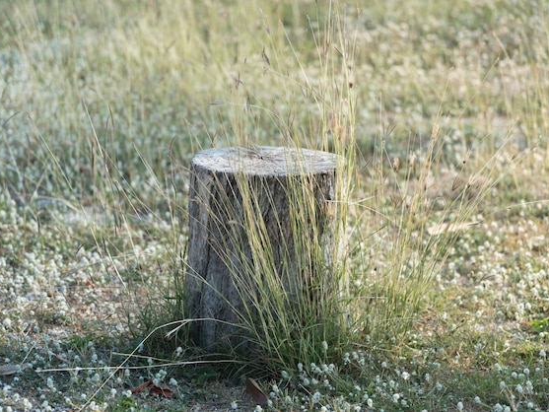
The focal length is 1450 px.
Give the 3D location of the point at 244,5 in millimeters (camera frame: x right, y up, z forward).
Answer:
(-362, 2457, 17786)

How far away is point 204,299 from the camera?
713 cm

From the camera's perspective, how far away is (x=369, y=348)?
711 cm

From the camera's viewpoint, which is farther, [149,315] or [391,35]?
[391,35]

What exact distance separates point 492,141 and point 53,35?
6.06m

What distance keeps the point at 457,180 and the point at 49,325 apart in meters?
2.51

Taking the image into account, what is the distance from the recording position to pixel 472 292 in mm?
8785

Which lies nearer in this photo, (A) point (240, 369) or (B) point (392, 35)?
(A) point (240, 369)

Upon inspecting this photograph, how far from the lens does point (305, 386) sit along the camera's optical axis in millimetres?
6748

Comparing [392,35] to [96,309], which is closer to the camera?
[96,309]

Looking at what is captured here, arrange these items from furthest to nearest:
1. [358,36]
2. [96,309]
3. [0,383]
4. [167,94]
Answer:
[358,36] → [167,94] → [96,309] → [0,383]

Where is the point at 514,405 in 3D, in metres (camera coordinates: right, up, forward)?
(0.99, -0.83, 6.04)

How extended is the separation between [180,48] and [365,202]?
17.4 ft

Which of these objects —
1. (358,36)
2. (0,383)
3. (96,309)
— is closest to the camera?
(0,383)

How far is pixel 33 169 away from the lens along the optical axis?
37.8 ft

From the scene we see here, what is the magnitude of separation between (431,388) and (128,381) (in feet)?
4.62

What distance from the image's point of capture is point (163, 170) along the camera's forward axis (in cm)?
1204

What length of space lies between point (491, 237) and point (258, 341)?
372 cm

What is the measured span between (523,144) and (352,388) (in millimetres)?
7092

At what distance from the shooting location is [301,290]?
6811 millimetres

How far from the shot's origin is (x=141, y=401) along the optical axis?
6530mm

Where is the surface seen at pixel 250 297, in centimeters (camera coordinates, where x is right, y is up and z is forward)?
(-11, -43, 690)

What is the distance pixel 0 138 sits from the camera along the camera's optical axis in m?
12.0
